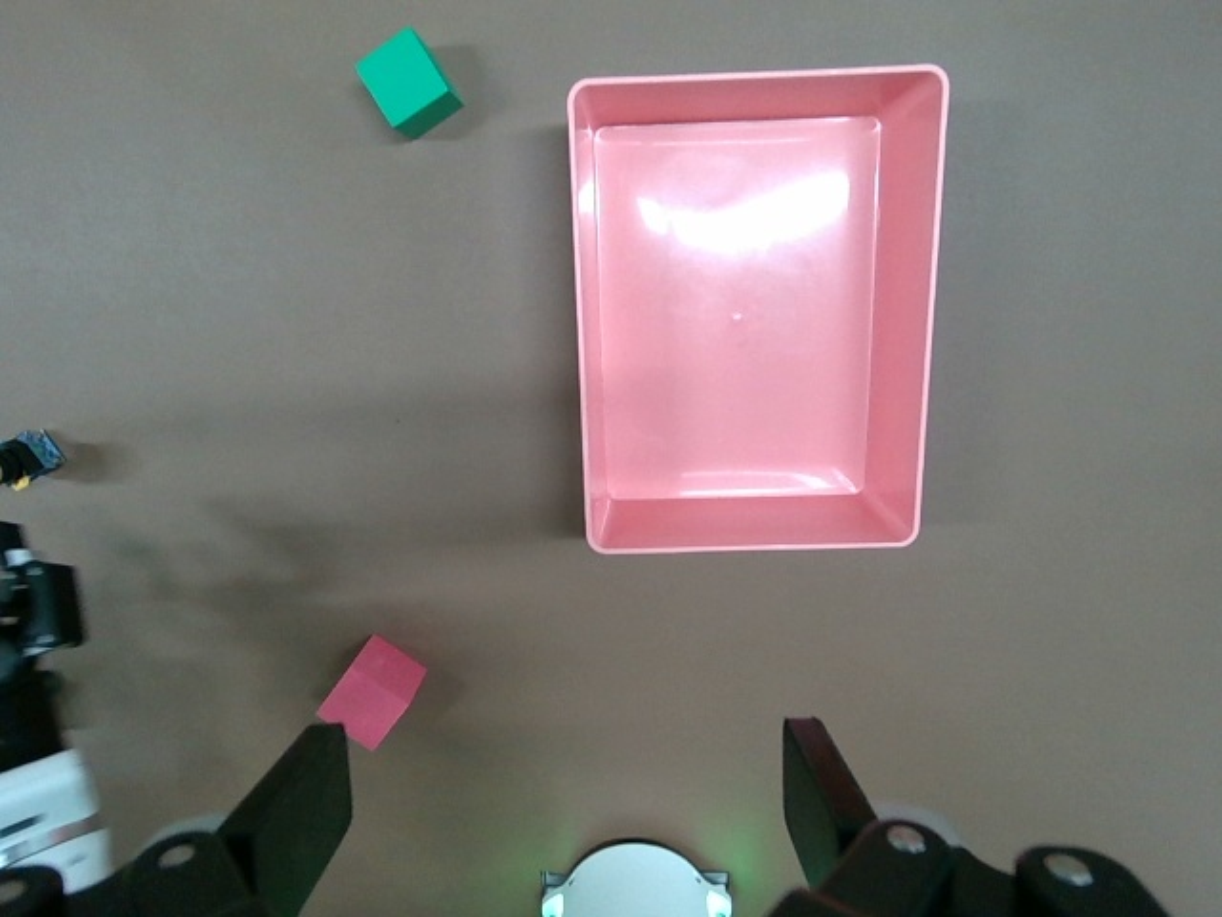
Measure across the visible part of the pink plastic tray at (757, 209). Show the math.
Real size ~ 32.3 cm
Opposite edges: (758, 76), (770, 547)
Size in pixels = sqrt((770 - 758)**2 + (547 - 76)**2) = 471 px
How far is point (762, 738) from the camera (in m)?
0.69
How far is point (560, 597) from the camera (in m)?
0.66
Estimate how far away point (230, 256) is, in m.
0.59
